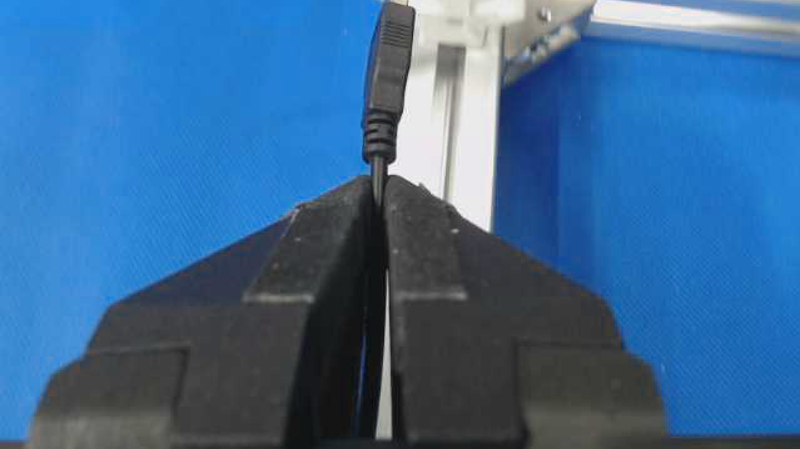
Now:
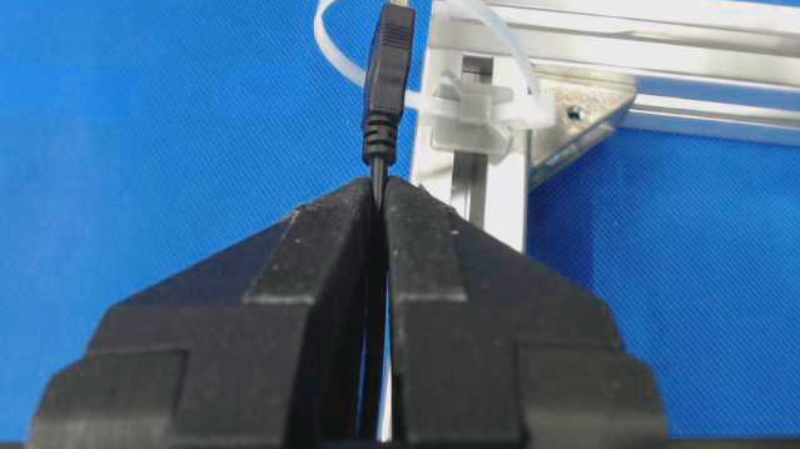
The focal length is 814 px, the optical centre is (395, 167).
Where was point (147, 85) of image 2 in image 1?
[164, 0]
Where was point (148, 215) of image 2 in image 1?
[167, 109]
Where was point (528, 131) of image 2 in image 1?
[502, 28]
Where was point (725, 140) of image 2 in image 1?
[677, 49]
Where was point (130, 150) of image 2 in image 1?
[150, 55]
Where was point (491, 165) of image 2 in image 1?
[469, 58]
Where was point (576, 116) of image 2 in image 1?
[544, 19]
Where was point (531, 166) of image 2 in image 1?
[504, 59]
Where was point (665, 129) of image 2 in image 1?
[624, 38]
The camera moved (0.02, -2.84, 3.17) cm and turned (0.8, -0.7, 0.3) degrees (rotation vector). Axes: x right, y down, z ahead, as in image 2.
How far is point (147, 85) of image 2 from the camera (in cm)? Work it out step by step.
Same point in image 1: (164, 0)
Lens distortion: small
Without the rotation = (164, 0) rotated by (-0.8, 0.7, -0.3) degrees = (174, 14)
Disparity in y = 14 - 85 = -71 px
Pixels from centre = 14 - 167 = -153 px
Depth = (focal length * move down - pixels from centre * move ahead) / disparity = (814 * (-2.84) - (-153) * 3.17) / (-71) = (-2311.76 - (-485.01)) / (-71) = -1826.75 / (-71) = 25.7 cm
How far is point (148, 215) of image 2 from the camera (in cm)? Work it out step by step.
Same point in image 1: (167, 109)
Lens distortion: small
Without the rotation = (167, 109) rotated by (-0.8, 0.7, -0.3) degrees = (178, 122)
Disparity in y = 122 - 215 = -93 px
Pixels from centre = 122 - 167 = -45 px
Depth = (focal length * move down - pixels from centre * move ahead) / disparity = (814 * (-2.84) - (-45) * 3.17) / (-93) = (-2311.76 - (-142.65)) / (-93) = -2169.11 / (-93) = 23.3 cm
